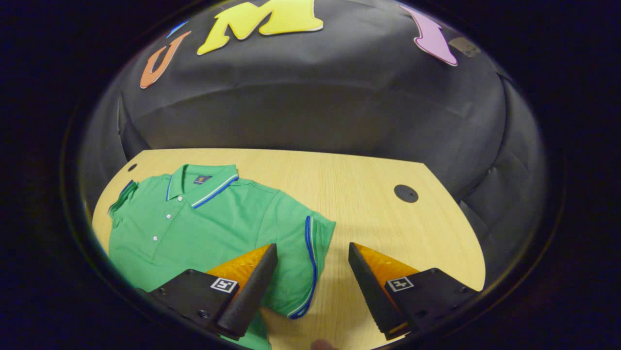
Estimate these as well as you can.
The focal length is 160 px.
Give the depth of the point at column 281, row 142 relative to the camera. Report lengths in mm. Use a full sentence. From the viewpoint of this photo, the point at column 281, row 142 is 383 mm away.
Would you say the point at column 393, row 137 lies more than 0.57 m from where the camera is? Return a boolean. False
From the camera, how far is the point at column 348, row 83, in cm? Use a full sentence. From the lens, the point at column 348, row 83 is about 26.5 cm away.
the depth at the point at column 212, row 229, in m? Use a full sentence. The distance between the lens and the point at column 212, row 229 is 0.171 m.
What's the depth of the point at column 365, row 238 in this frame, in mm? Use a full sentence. The range from the camera to the point at column 365, row 238 is 181 mm.
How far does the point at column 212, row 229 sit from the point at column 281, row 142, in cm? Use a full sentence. The point at column 212, row 229 lies at a distance from the point at column 281, row 142 of about 28.6 cm.
